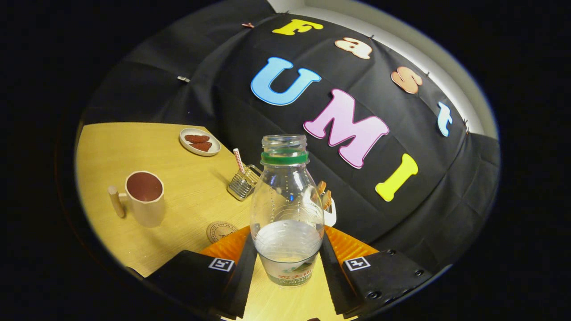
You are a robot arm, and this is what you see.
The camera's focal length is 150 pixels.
What depth does the camera see pixel (x=275, y=92) at?
(A) 25.5 inches (B) 16.5 inches
(A)

The small plate @ (x=200, y=142) is how far from the wooden table @ (x=187, y=195)?
(A) 7.3 inches (B) 15.5 inches (C) 69.7 inches (D) 32.8 inches
(B)

What is the Euclidean distance between pixel (x=169, y=159) and the round coaster @ (x=220, y=231)?
(A) 14.1 inches (B) 29.8 inches
(A)

